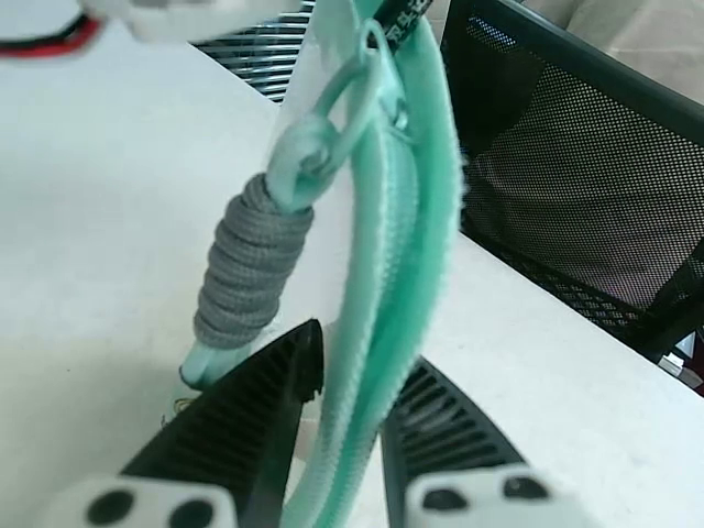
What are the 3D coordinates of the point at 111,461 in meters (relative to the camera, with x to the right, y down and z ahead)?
(-0.104, 0.082, 0.207)

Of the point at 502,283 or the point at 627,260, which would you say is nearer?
the point at 502,283

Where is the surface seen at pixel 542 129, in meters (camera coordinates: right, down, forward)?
(0.229, -0.172, 0.634)

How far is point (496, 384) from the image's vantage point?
0.304m

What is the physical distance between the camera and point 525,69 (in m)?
0.608

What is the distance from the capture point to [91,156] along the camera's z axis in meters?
0.314

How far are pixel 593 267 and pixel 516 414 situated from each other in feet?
1.524

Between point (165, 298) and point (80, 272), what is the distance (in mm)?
44

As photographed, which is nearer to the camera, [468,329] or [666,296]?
[468,329]

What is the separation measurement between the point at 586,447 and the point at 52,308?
302 millimetres

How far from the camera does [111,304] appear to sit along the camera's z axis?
252mm

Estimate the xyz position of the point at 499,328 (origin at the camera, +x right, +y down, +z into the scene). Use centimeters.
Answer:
(9.3, 4.4, 33.8)

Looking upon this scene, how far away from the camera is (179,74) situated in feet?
1.343

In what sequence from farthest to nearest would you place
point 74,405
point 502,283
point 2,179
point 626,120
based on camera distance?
point 626,120 > point 502,283 > point 2,179 > point 74,405

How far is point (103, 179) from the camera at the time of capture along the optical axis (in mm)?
305

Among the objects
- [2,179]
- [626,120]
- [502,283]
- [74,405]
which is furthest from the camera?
[626,120]

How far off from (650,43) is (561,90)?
10.2cm

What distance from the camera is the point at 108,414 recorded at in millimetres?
218

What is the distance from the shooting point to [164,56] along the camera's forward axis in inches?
16.51

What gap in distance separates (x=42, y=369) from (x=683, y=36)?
65.2cm

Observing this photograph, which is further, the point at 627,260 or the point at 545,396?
the point at 627,260

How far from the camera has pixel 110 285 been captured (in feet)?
0.850

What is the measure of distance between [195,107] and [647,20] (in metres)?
0.494
